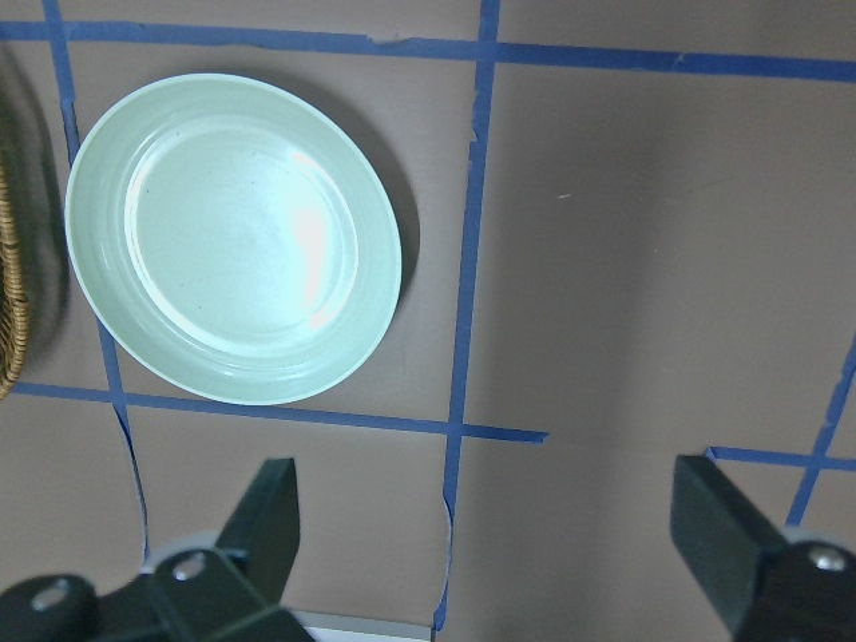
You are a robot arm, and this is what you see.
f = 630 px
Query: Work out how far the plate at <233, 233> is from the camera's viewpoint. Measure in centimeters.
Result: 37.7 centimeters
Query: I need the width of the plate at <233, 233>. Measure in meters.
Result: 0.196 meters
